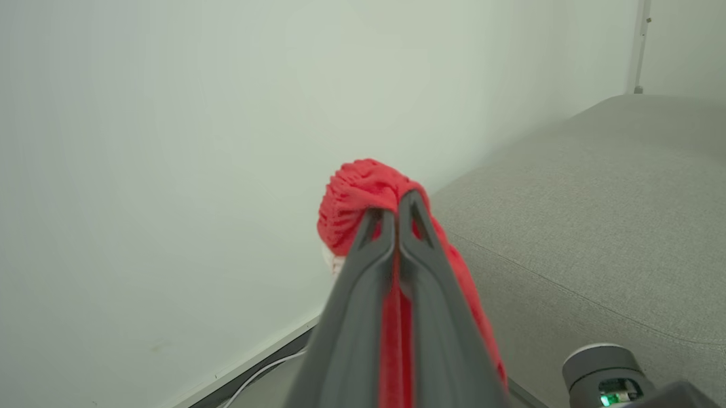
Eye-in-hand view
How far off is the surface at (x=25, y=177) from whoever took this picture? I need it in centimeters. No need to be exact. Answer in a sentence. I'd estimate 41 centimeters.
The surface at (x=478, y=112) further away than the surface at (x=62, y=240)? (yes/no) yes
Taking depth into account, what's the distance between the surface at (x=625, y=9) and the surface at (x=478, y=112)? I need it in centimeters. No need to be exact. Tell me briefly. Just about 96 centimeters.
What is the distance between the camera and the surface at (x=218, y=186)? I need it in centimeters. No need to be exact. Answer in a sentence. It's about 56 centimeters away.
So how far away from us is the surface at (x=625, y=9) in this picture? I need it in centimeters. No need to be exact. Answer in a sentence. I'd say 119 centimeters.
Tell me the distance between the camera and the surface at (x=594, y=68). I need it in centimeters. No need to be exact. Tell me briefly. 122 centimeters.
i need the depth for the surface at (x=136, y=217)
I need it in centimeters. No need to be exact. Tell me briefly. 50 centimeters.
